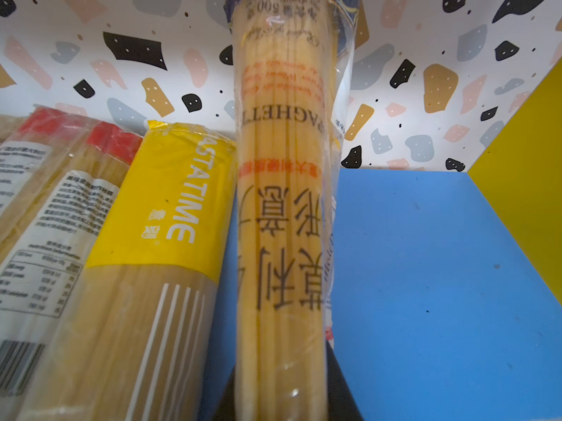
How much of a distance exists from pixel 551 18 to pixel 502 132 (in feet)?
0.448

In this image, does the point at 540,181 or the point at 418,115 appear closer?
the point at 540,181

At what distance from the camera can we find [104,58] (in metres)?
0.259

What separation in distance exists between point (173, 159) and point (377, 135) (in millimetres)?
271

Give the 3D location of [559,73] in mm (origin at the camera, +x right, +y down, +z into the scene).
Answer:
(211, -97, 174)

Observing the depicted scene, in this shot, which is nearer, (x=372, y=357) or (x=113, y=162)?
(x=372, y=357)

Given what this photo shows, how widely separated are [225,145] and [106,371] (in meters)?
0.174

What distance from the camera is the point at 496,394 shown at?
0.427 ft

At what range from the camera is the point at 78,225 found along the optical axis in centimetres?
15.5

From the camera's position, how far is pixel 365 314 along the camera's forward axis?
155mm

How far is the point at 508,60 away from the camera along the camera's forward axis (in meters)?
0.267

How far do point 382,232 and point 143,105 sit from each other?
30.0 cm

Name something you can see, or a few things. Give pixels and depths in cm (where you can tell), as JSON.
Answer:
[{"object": "yellow PASTATIME packet", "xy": [162, 204], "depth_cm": 16.0}, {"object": "yellow side panel", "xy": [559, 164], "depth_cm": 17.2}, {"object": "clear spaghetti packet", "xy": [281, 218]}, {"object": "red-ended packet", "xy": [67, 164], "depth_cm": 17.7}]

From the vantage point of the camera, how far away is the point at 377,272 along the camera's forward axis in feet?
0.571

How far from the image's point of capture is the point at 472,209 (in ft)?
0.722

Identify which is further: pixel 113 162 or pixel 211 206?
pixel 113 162

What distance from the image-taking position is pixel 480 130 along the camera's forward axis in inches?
12.97

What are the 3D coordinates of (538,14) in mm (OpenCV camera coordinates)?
(261, -186, 238)
